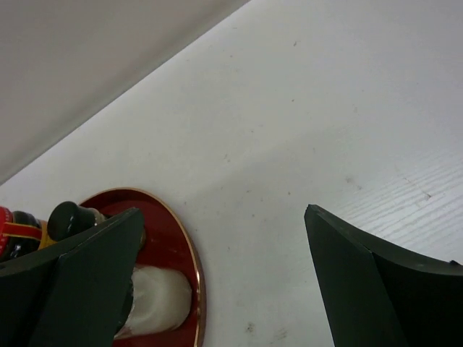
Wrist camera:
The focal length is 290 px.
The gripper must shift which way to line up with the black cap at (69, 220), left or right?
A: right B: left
B
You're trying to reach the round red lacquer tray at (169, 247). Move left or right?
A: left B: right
A
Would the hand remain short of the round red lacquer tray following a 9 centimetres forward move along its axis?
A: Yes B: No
B
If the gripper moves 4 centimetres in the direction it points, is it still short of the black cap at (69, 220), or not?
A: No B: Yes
B
